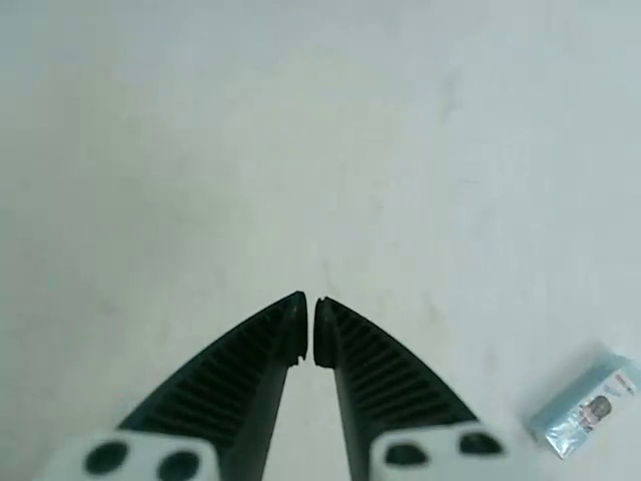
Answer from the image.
Find the depth of the spot at pixel (x=446, y=274).
a: 0.075 m b: 0.461 m c: 0.138 m d: 0.252 m
d

i need the depth for the spot at pixel (x=266, y=35)
a: 0.866 m b: 0.486 m c: 0.273 m d: 0.153 m
c

is the spot at pixel (x=616, y=435) nearer to camera compared to the spot at pixel (x=116, y=445)
a: Yes b: No
b

Can you tell how far the spot at pixel (x=157, y=151) is from the camera?
a: 0.084 m b: 0.260 m c: 0.148 m
b

I want to know how far the spot at pixel (x=37, y=196) is from the camera.
a: 0.255 m b: 0.127 m
a

From the viewpoint of this shot, is the spot at pixel (x=156, y=285) under 0.4 m away?
a: Yes b: No
a

